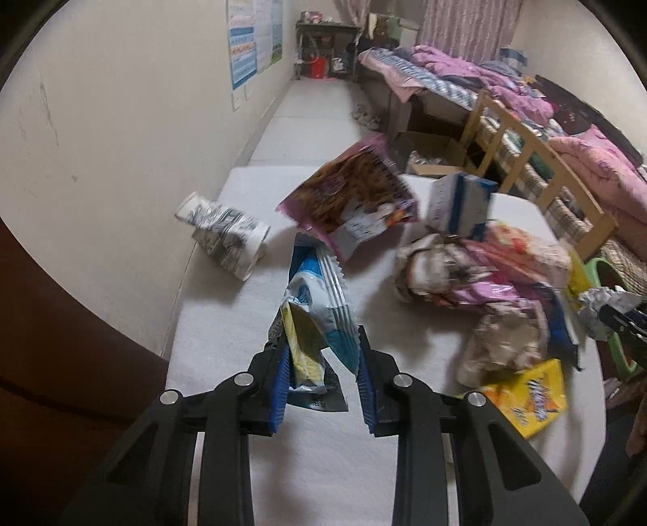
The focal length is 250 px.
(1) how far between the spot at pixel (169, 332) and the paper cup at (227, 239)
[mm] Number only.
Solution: 539
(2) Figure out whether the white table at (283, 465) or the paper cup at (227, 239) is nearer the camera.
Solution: white table
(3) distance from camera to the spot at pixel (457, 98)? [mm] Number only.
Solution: 737
